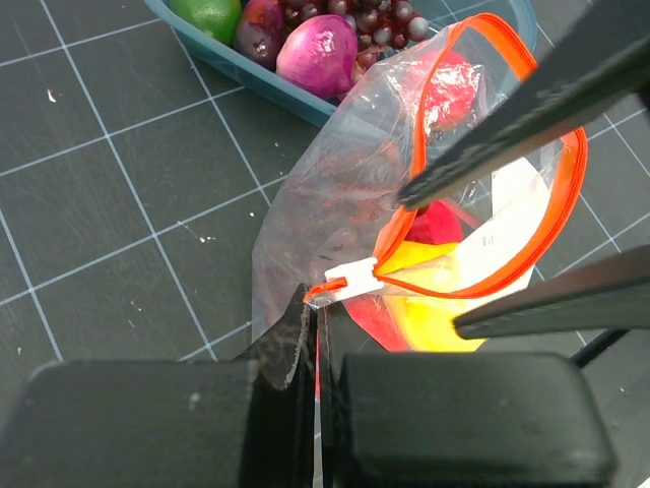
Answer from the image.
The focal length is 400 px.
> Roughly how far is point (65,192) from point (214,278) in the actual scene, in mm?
152
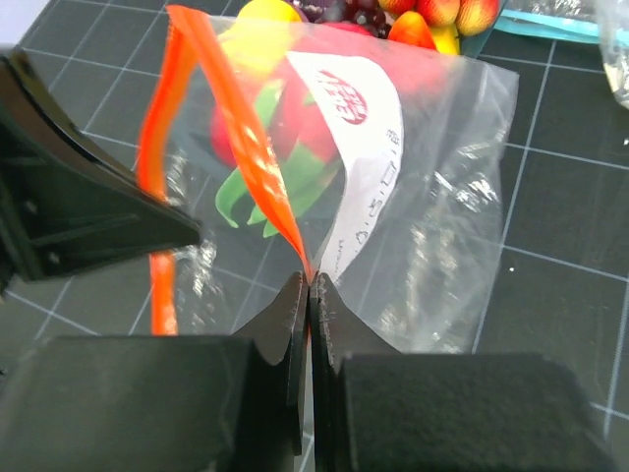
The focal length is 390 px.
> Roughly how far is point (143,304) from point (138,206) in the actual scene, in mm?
242
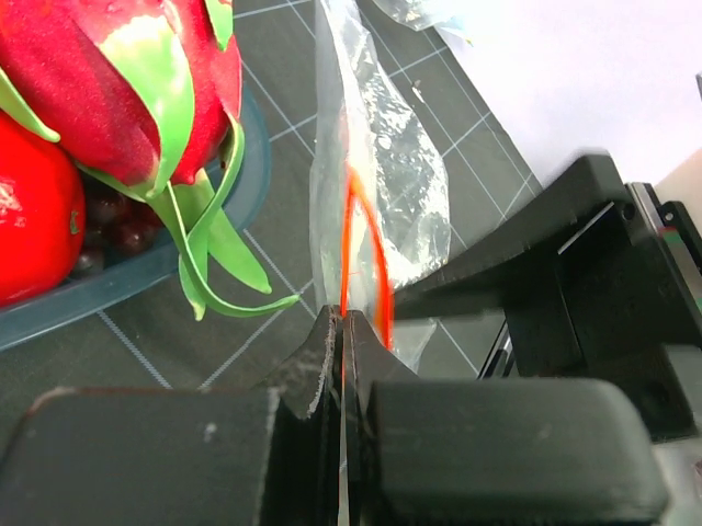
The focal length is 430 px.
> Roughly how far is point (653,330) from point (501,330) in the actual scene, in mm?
334
